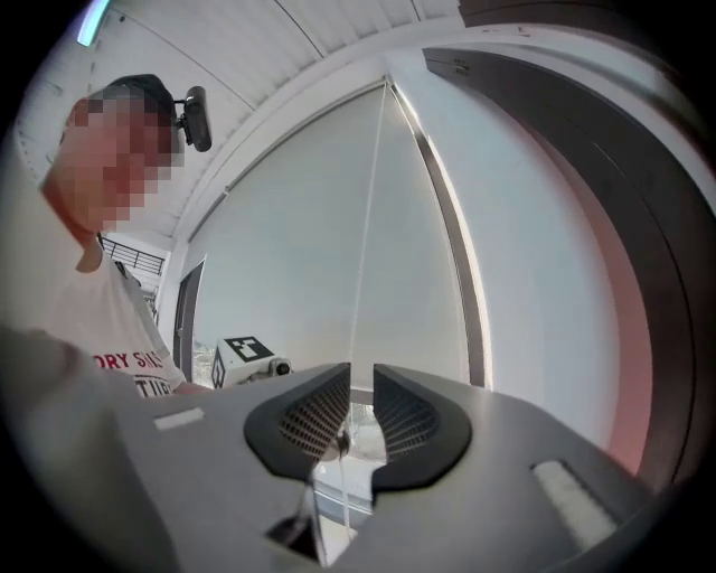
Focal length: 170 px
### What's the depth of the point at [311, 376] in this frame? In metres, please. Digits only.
0.083

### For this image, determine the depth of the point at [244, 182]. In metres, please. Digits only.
1.133

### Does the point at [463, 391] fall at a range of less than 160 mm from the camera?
Yes

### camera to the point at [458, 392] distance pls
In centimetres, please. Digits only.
6.3

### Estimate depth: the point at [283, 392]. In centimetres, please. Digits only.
6.3

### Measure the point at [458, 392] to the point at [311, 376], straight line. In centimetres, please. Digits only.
7.4

